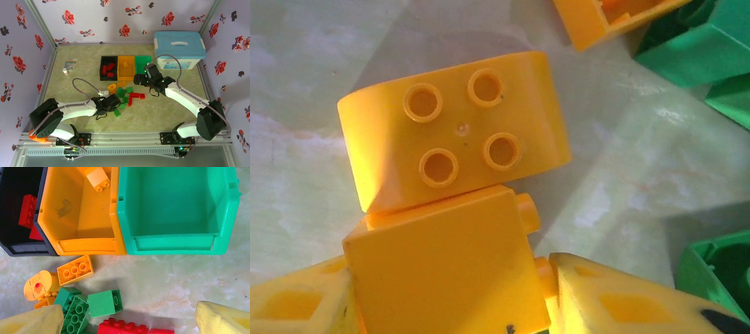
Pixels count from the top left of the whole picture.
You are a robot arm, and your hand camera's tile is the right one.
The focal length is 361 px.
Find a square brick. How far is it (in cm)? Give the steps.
Location: (439, 285)
Edges: (356, 301), (533, 259)
Size in the image = sqrt((533 - 356)^2 + (301 - 259)^2) = 182 px
Actual size: about 3.8 cm
Distance from the camera = focal length * actual size / size in the image = 361 * 3.8 / 182 = 7.5 cm
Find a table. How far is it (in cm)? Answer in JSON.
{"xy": [265, 55], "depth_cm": 10.6}
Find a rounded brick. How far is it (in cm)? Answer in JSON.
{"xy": [452, 139], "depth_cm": 8.8}
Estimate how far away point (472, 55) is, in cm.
11.1
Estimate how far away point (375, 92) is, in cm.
8.9
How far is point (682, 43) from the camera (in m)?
0.095
